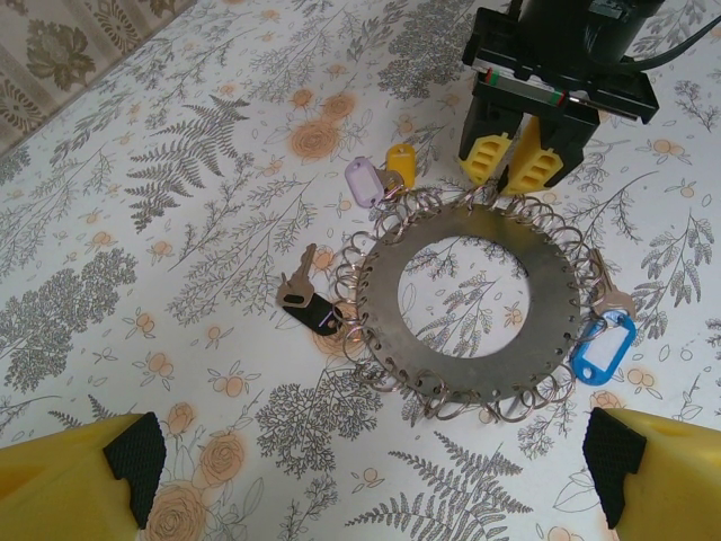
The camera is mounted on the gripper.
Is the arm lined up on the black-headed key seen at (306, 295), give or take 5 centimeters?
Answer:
No.
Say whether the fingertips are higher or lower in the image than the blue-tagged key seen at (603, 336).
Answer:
The fingertips are lower in the image.
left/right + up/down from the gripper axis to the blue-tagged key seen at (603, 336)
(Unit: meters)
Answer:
It's 0.140 meters right and 0.076 meters down in the gripper's frame.
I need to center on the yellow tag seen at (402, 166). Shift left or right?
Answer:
Right, judging by the image.
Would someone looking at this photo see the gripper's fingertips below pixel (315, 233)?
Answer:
Yes.
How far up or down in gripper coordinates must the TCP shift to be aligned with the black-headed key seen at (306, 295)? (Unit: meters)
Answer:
The gripper should go 0.074 meters down.
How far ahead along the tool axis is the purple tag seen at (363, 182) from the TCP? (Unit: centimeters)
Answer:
26.6 centimeters more.
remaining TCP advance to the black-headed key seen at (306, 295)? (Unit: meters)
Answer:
I'd say 0.193 meters.
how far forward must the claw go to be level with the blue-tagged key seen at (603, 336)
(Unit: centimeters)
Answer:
Still 14.7 centimeters.
